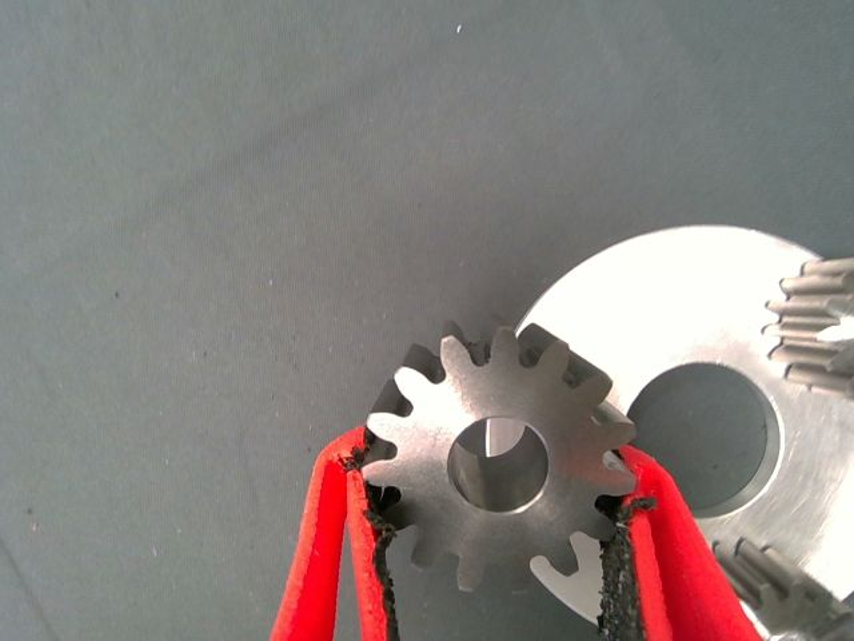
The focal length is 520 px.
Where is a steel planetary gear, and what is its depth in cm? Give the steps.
Position in the image: (509, 508)
Endpoints: (375, 460), (615, 456)
Apparent size = √((615 − 375)² + (460 − 456)²) = 240 px
Actual size ≈ 3.7 cm
Distance from the camera = focal length × actual size ÷ apparent size = 520 × 3.7 ÷ 240 = 8.0 cm
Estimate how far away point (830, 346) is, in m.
0.145
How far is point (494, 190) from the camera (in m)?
0.170
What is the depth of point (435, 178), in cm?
17.0
